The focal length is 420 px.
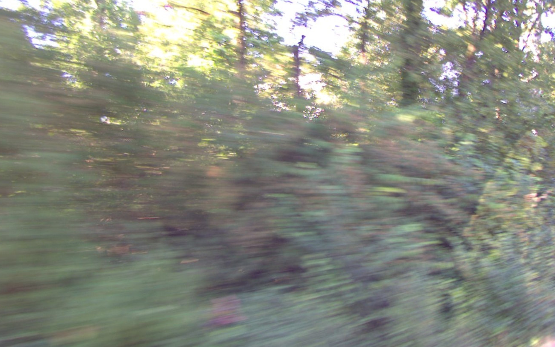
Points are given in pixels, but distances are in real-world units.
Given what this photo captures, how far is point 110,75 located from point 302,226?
6.66ft

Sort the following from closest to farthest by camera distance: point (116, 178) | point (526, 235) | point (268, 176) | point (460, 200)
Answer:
1. point (116, 178)
2. point (268, 176)
3. point (526, 235)
4. point (460, 200)

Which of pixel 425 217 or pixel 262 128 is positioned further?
pixel 425 217

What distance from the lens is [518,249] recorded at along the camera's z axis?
16.2ft

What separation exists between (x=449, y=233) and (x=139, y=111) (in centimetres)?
341

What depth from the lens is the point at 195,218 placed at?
379 cm

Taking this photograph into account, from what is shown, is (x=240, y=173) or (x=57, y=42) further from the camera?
(x=240, y=173)

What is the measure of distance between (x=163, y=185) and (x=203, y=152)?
0.47 m

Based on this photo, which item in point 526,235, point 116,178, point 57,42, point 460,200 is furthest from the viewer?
point 460,200

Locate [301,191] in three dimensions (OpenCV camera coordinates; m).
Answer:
(0.19, 0.14, 3.44)

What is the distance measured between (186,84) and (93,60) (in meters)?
0.72

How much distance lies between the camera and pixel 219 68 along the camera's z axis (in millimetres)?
3405

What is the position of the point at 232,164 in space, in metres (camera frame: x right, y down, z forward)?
(-0.36, -0.07, 3.48)

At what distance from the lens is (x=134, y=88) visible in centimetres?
389

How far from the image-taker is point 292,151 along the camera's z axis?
158 inches

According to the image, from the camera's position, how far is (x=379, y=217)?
3696 millimetres

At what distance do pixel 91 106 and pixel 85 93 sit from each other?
1.20ft

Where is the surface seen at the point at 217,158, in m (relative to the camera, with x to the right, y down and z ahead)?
(-0.59, -0.14, 4.26)

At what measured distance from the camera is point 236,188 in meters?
3.95

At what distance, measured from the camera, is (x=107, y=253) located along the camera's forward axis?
5392mm

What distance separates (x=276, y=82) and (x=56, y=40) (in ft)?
5.28

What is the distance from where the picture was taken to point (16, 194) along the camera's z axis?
2.30 meters

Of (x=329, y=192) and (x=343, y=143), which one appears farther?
(x=343, y=143)
